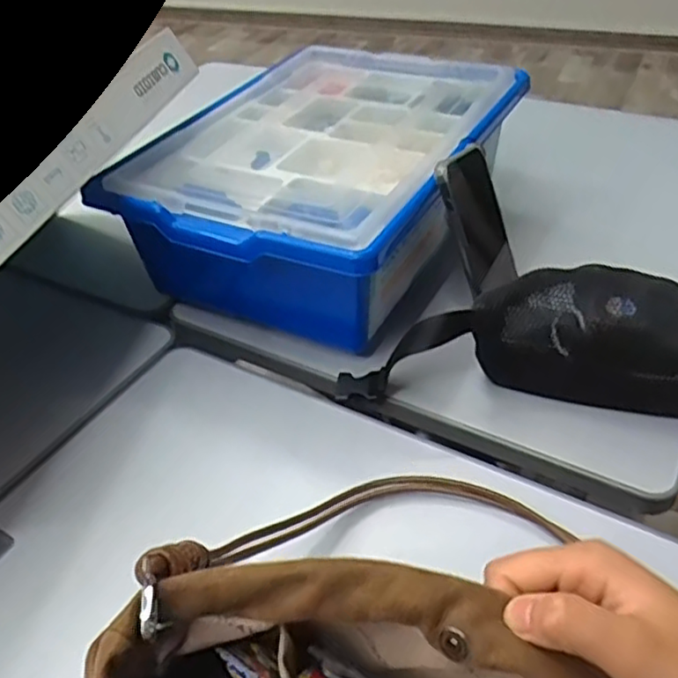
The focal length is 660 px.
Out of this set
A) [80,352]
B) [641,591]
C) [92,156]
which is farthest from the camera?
[80,352]

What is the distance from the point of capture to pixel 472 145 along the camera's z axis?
0.59 metres

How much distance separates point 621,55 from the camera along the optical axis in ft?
7.59

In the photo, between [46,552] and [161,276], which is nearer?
[46,552]

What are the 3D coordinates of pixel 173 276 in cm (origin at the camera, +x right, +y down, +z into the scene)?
(-16.4, -6.2, 65.8)

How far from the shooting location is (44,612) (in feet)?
1.47

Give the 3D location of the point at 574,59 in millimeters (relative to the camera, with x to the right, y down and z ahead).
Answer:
(879, -1044, 2479)

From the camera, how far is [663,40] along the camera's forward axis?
7.326 feet

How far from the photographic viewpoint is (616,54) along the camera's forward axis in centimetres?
234.4

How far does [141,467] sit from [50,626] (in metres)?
0.13

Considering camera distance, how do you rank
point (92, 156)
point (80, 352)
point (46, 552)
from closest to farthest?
1. point (46, 552)
2. point (92, 156)
3. point (80, 352)

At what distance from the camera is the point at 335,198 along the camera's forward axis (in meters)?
0.58

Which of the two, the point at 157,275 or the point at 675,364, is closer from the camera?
the point at 675,364

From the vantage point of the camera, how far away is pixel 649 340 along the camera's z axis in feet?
1.55

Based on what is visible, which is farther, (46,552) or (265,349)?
(265,349)

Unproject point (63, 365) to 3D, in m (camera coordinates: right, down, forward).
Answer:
(-0.251, 0.025, 0.607)

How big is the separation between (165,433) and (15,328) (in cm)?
17.0

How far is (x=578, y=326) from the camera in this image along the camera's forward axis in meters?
0.49

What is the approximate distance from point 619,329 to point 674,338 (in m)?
0.04

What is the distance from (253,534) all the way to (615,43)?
2.37m

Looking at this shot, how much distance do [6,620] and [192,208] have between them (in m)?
0.33

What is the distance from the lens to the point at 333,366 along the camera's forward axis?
601 mm

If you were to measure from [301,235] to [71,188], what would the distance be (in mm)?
180
